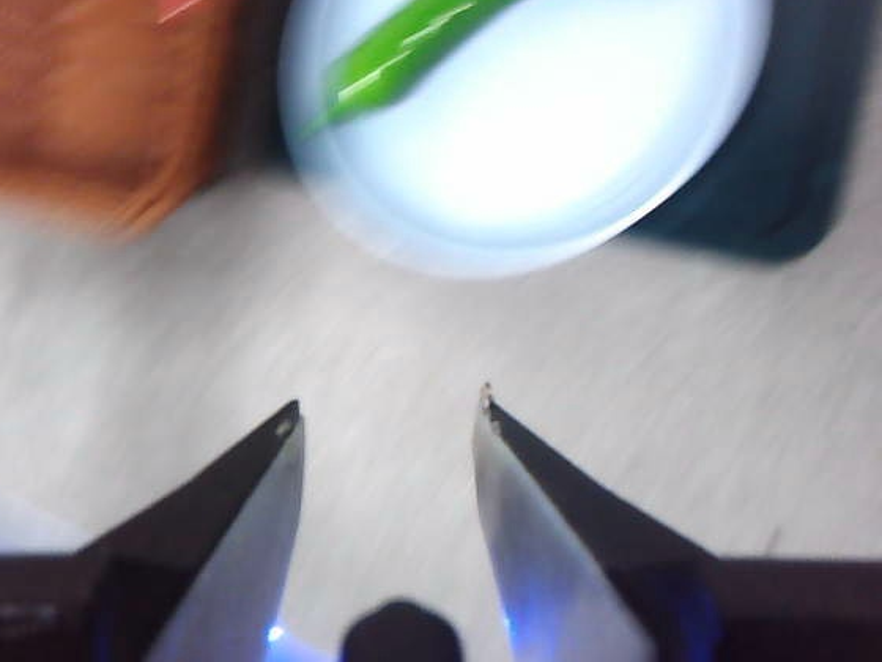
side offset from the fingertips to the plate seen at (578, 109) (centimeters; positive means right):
8
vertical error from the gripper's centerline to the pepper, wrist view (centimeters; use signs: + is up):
5
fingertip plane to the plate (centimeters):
21
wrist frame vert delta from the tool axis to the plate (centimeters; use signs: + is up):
3
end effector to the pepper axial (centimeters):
23
